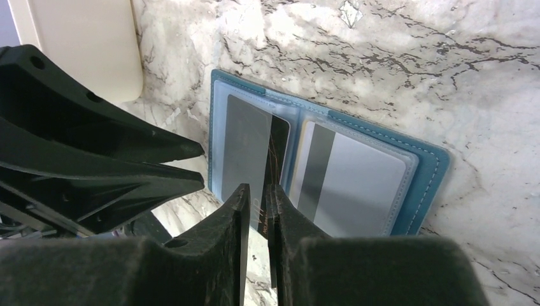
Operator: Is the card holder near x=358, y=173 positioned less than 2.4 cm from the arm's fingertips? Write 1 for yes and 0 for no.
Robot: 0
